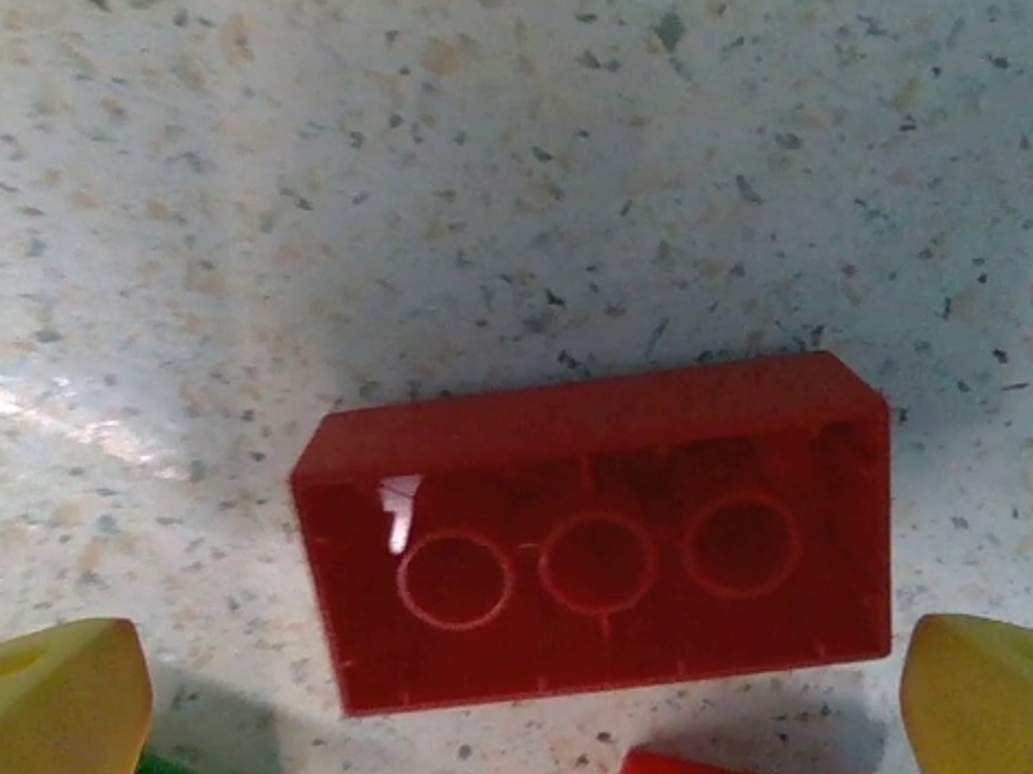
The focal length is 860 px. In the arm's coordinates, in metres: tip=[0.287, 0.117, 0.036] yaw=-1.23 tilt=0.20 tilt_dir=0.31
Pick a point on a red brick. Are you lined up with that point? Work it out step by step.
Red brick: at (599, 533)
Where the gripper would land: (521, 626)
Error right in the picture ~ 0.009 m
Error up in the picture ~ 0.011 m
Picture right, in the arm's axes = (cos(yaw), sin(yaw)) = (cos(-1.23), sin(-1.23)) = (0.334, -0.942)
Picture up, in the arm's axes = (-sin(yaw), cos(yaw)) = (0.942, 0.334)
Move = error right * picture right + error up * picture up = 0.009 * (0.334, -0.942) + 0.011 * (0.942, 0.334) = (0.013, -0.005) m
New position = tip + move = (0.287, 0.117) + (0.013, -0.005) = (0.300, 0.112) m
Distance to move = sqrt(0.013**2 + (-0.005)**2) = 0.014 m
Lined up (within 0.02 m)? 0.014 < 0.02, so yes
